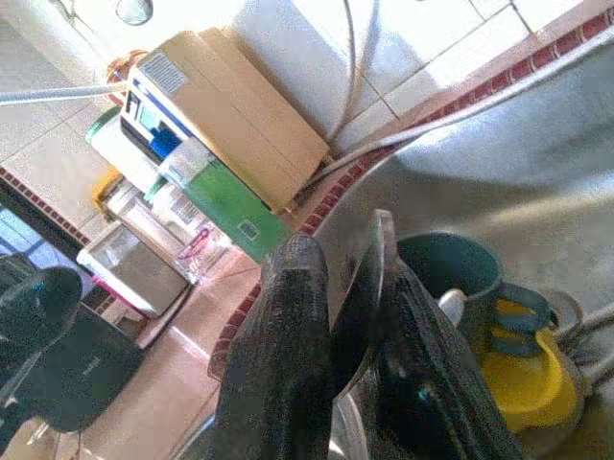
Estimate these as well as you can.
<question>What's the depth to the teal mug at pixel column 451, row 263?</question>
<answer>294 millimeters</answer>
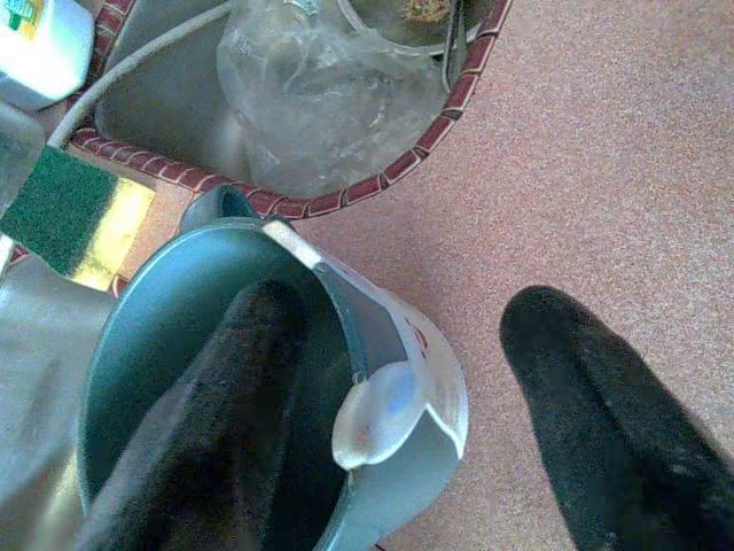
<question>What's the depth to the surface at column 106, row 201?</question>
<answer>265 millimeters</answer>
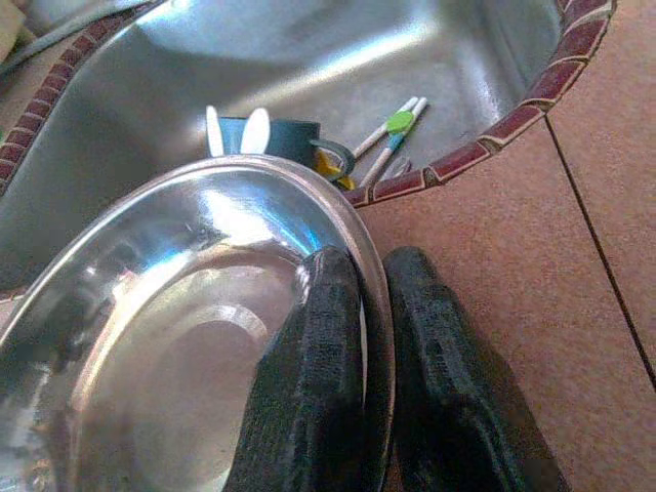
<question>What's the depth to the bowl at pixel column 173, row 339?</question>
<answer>165 millimeters</answer>
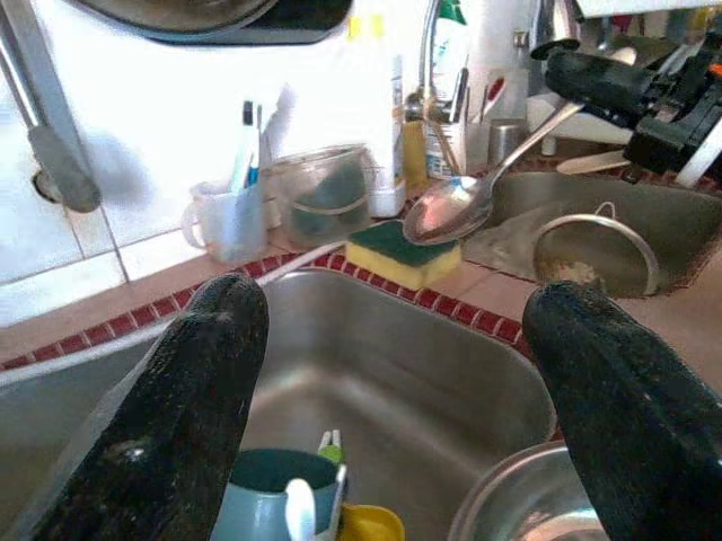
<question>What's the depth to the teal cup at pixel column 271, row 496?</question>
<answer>250 millimeters</answer>
